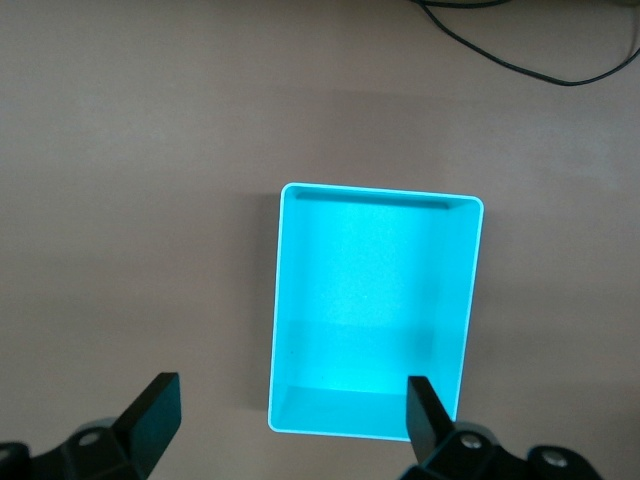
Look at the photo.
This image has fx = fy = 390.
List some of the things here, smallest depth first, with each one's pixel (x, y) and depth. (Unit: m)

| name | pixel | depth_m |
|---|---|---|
| black cable | [534, 74] | 0.539 |
| blue plastic tray | [374, 287] | 0.572 |

